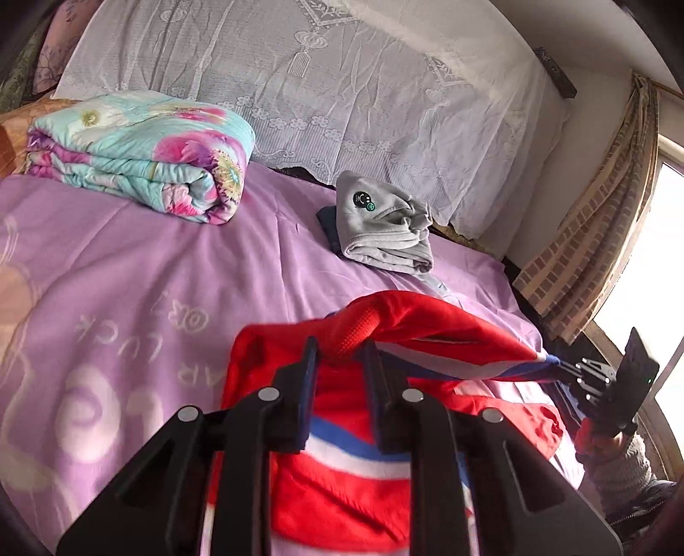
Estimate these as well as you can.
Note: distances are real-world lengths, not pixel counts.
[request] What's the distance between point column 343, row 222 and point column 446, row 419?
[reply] 45.8 cm.
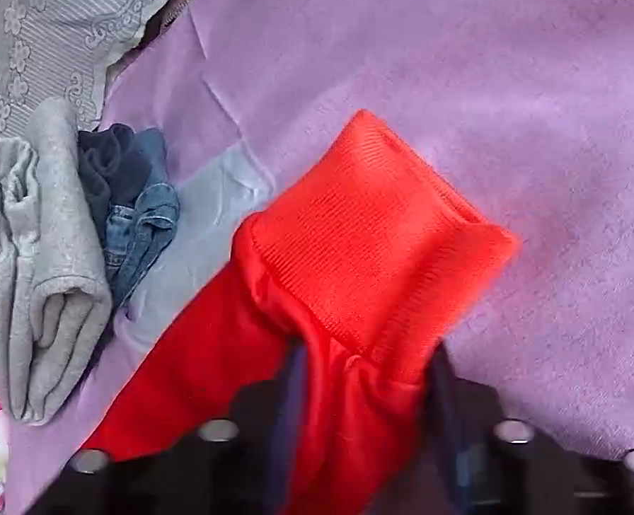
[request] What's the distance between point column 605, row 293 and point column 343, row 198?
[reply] 7.7 cm.
